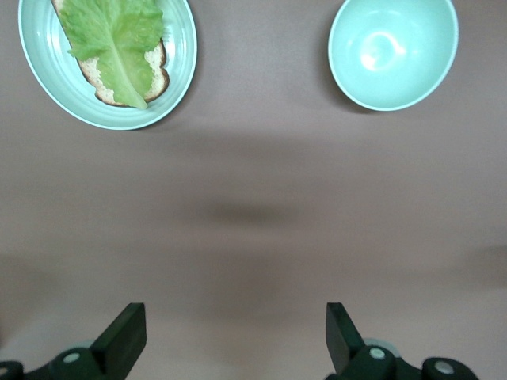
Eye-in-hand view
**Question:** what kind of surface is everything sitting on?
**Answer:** plain, smooth grayish-brown surface

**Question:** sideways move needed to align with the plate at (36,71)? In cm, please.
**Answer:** 24.4 centimeters left

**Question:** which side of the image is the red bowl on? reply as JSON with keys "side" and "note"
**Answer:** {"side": "right", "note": "the bowl is light turquoise, not red"}

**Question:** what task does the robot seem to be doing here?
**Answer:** probably making a sandwich

